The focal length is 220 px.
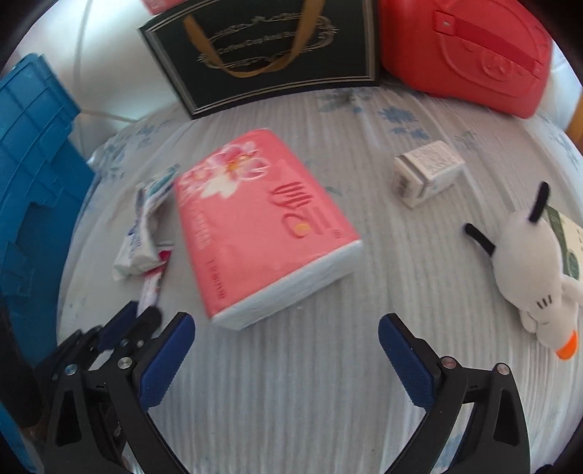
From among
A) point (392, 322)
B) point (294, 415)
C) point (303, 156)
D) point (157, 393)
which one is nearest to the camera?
point (157, 393)

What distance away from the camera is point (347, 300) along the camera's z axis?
143 mm

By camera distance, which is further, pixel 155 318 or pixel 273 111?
pixel 273 111

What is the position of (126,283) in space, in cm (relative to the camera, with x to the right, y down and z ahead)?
(-16.7, 3.4, 18.8)

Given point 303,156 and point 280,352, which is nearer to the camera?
point 280,352

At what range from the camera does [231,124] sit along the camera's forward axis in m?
0.25

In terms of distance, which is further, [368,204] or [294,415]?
[368,204]

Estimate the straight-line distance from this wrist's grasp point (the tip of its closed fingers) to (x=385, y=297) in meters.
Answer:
0.07

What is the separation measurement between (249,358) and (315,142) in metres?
0.20

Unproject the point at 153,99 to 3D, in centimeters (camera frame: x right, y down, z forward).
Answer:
(-28.5, -32.2, 33.7)

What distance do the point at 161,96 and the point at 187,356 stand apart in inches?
19.01

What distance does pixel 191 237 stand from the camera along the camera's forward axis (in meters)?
0.12

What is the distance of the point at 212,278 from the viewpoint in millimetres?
111

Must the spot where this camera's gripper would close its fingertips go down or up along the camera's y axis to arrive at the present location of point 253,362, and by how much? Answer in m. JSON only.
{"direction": "down", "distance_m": 0.041}

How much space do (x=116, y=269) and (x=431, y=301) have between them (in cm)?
28.2

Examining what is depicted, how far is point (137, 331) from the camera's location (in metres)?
0.13

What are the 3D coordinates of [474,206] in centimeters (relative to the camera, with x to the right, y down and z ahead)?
(16.7, -3.9, 14.5)

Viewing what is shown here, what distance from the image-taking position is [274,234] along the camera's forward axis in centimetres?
11.4

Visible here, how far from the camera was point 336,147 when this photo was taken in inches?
7.81

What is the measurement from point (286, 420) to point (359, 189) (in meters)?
0.18

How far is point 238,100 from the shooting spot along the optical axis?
25.8 centimetres

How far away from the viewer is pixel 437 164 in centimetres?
13.5

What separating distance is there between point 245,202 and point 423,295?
131 mm

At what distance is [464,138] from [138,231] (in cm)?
36.4

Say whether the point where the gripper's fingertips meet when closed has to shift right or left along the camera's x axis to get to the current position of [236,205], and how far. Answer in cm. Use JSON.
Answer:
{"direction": "left", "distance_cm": 3.0}

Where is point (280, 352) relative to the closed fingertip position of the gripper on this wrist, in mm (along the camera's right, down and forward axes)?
(-6, 31, 9)

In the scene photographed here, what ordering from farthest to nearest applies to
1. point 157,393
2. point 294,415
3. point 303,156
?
point 303,156, point 294,415, point 157,393
